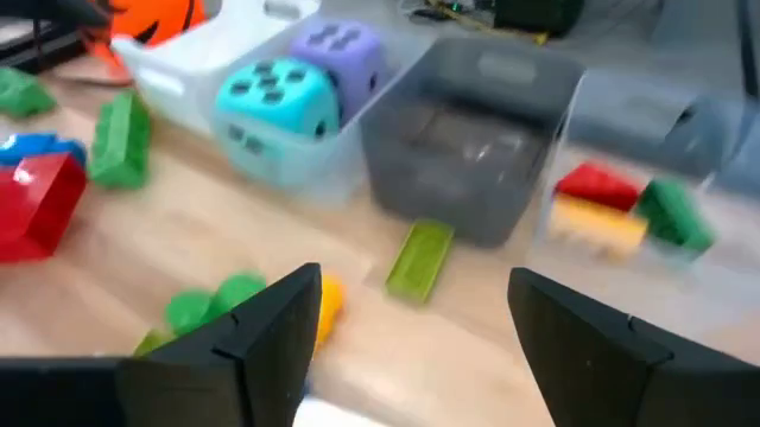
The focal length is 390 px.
- Which way to the flat green brick at (418,257) from the tool tip, left or right?
a. right
b. left
- a
- Where along the depth axis is the flat green brick at (418,257), counting from the camera?
a. 29.4 cm
b. 7.9 cm
c. 15.2 cm
- a
